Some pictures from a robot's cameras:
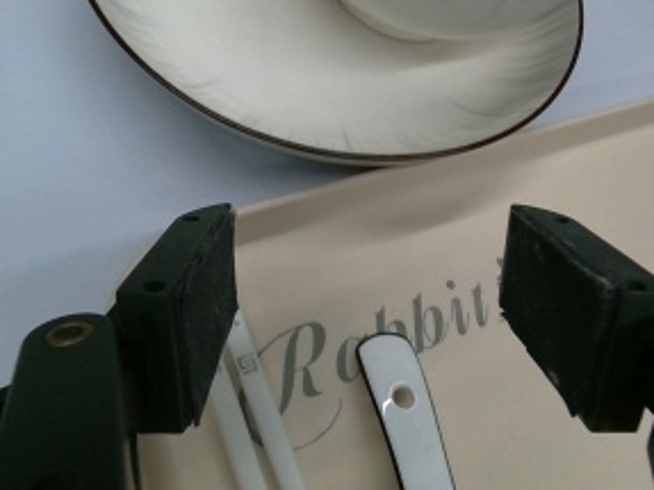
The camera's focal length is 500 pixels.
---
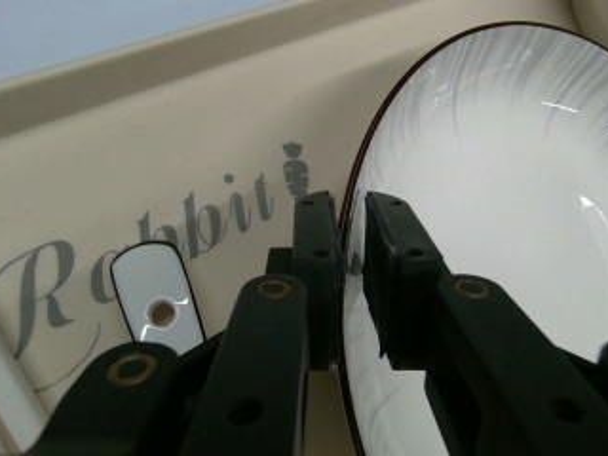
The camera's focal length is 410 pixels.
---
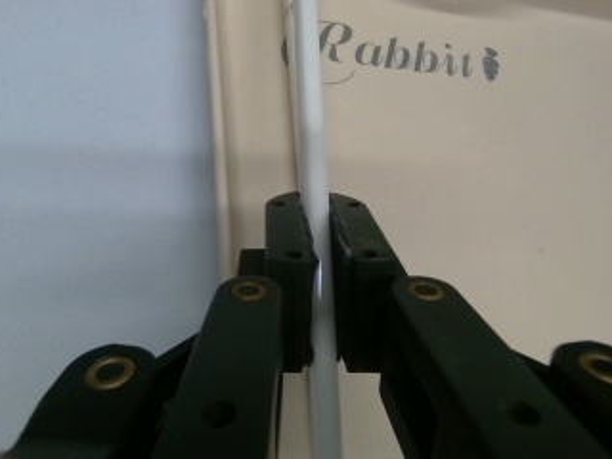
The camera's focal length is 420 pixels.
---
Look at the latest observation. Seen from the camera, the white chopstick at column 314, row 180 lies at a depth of 10.7 centimetres.
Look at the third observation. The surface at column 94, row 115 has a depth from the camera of 12.3 centimetres.
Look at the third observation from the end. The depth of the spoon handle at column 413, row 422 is 14.4 centimetres.
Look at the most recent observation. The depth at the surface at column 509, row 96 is 18.3 centimetres.
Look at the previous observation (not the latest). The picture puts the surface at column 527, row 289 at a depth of 14.9 centimetres.
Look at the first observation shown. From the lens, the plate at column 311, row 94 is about 17.5 centimetres away.
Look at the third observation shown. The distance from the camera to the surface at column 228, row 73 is 13.8 centimetres.
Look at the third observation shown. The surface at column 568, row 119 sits 19.1 centimetres from the camera.
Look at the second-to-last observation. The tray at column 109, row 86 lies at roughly 11.3 centimetres from the camera.
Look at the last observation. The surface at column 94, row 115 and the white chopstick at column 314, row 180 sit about 7.2 centimetres from each other.
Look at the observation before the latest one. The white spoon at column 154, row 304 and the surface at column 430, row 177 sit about 9.5 centimetres from each other.
